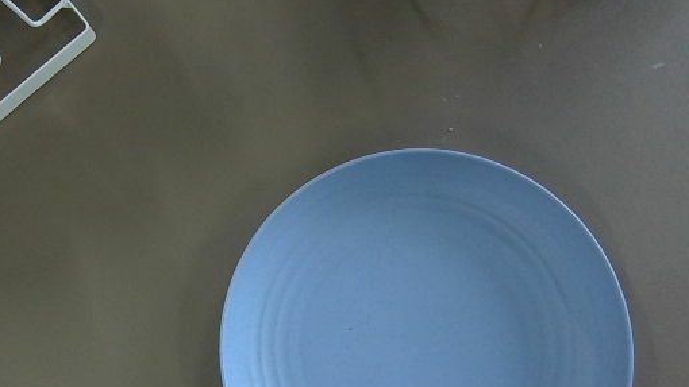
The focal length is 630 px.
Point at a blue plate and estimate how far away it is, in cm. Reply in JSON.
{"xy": [426, 332], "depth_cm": 37.4}
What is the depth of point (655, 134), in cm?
38.0
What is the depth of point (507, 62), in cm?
39.3
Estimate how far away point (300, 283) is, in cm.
37.9
